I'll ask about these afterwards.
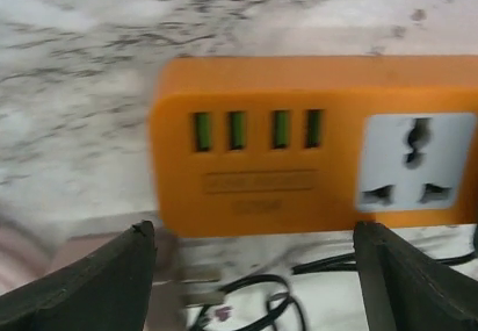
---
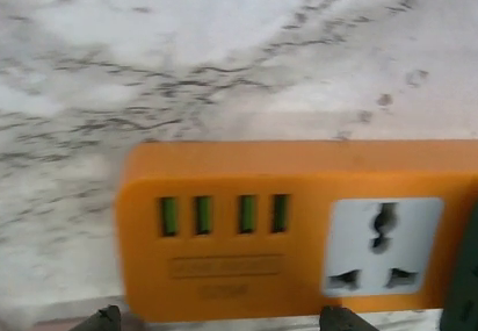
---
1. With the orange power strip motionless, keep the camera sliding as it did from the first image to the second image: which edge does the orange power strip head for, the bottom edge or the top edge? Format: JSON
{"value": "the bottom edge"}
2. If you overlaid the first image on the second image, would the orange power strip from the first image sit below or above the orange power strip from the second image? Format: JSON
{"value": "above"}
